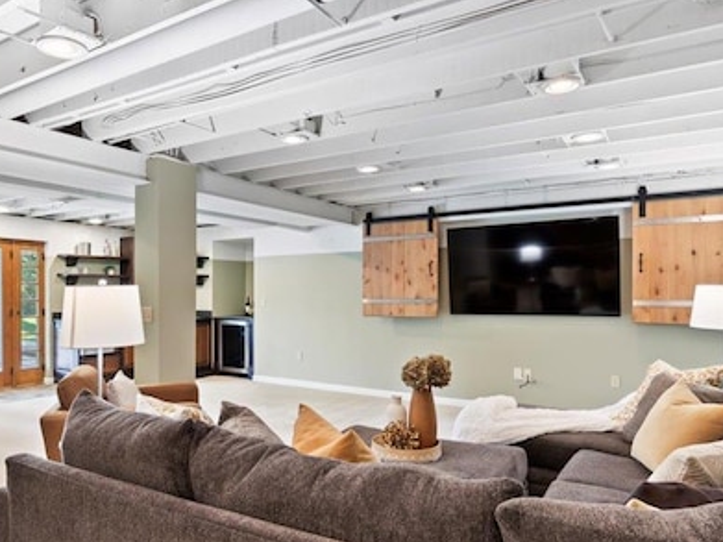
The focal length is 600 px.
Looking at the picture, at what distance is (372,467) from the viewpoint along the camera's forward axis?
138cm

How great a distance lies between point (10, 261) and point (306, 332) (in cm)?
403

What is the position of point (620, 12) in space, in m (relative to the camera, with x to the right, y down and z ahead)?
(1.10, -1.11, 2.67)

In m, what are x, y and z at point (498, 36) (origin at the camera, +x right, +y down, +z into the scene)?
(0.57, -0.99, 2.58)

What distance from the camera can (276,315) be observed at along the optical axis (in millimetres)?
8558

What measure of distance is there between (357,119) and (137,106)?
140 cm

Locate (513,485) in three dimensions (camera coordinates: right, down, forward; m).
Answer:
(0.30, 0.43, 1.23)

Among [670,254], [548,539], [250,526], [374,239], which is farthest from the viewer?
[374,239]

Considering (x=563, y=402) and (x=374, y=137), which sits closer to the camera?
(x=374, y=137)

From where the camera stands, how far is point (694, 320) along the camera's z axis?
15.9 ft

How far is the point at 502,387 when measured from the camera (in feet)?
22.7

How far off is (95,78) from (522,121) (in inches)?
99.5

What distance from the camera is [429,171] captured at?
18.4 ft

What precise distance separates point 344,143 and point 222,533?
354 cm

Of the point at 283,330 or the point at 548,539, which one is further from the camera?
the point at 283,330

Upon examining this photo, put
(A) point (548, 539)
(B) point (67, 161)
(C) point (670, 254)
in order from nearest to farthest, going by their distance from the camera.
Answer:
(A) point (548, 539) → (B) point (67, 161) → (C) point (670, 254)

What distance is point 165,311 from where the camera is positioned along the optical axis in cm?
444

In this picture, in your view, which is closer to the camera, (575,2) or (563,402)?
(575,2)

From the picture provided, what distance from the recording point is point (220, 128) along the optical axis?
4.00 metres

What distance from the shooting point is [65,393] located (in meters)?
2.88

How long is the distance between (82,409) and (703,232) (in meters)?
5.73

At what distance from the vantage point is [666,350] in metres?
6.17

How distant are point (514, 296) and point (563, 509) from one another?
19.0ft
